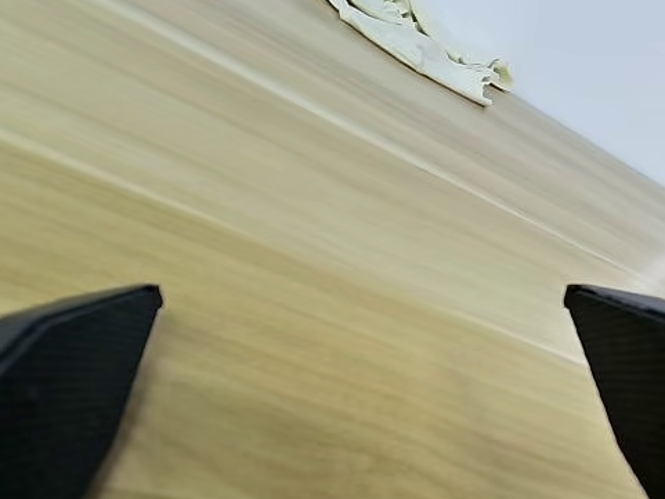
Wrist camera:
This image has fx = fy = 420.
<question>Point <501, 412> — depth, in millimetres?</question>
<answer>137 mm</answer>
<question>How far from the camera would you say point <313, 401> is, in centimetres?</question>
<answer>10.9 cm</answer>
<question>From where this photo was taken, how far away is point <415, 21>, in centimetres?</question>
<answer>51.4 cm</answer>
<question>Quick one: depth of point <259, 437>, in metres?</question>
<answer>0.096 m</answer>
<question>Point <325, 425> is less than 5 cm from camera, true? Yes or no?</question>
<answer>no</answer>
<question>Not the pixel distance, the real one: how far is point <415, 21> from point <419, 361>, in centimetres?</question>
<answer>49.3 cm</answer>
